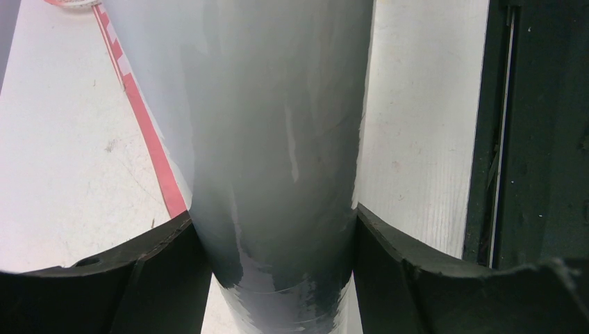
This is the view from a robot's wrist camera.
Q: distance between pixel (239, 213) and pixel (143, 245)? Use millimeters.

Roughly 31 mm.

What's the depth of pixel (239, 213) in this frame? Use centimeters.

It's roughly 8.5 cm from the lens.

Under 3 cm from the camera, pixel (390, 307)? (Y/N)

N.

